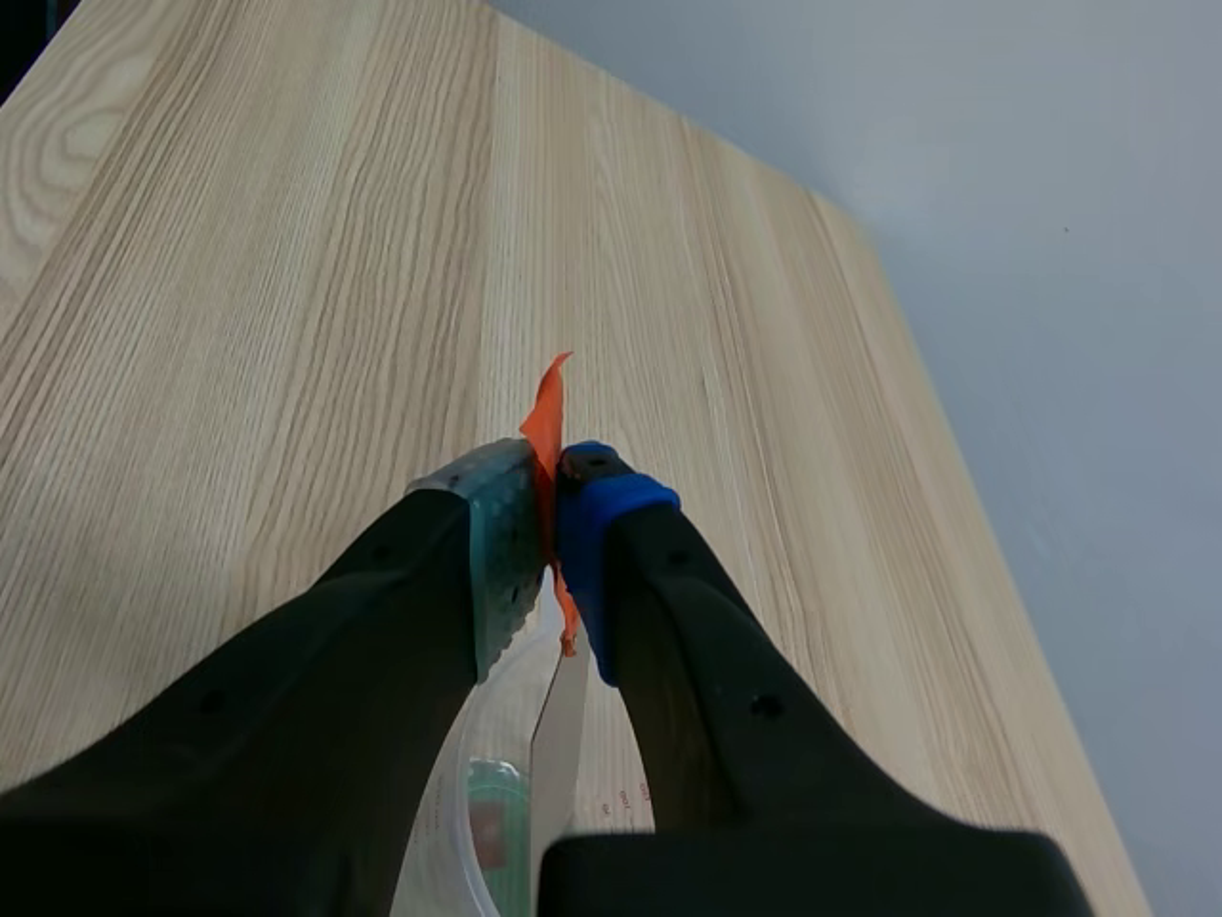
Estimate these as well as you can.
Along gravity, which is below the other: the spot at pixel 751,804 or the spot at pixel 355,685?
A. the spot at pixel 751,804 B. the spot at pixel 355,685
B
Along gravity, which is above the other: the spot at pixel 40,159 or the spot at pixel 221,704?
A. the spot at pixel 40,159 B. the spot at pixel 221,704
B
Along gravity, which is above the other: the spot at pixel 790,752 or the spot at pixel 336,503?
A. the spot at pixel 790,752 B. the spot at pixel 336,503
A
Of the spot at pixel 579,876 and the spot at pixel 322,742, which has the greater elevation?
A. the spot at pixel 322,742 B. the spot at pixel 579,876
B
